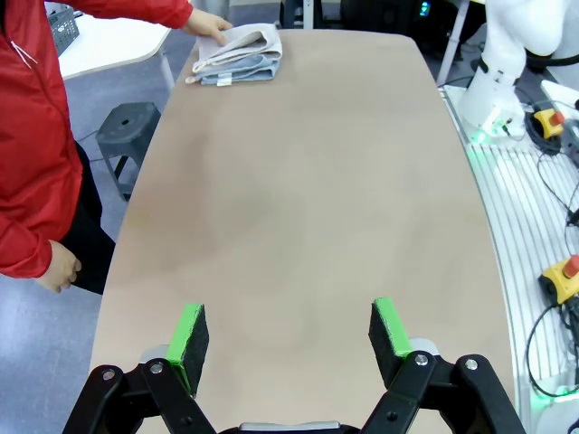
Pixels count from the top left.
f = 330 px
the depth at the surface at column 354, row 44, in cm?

About 74.1 cm.

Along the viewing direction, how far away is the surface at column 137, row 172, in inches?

Roughly 65.0 in from the viewpoint.

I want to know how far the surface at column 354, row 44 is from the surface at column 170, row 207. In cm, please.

About 60.6 cm apart.

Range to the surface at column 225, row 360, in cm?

Approximately 38.2 cm.

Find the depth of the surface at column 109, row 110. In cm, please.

About 201.9 cm from the camera.

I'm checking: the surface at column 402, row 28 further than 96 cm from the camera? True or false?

true

